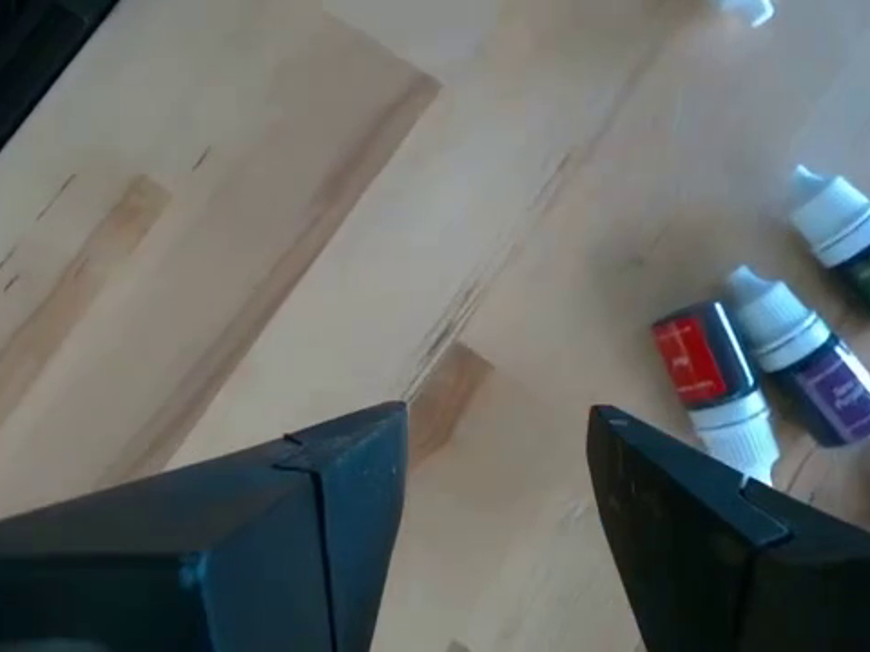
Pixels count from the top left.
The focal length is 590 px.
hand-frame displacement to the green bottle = Right: 3.5 inches, up: 0.9 inches and forward: 1.7 inches.
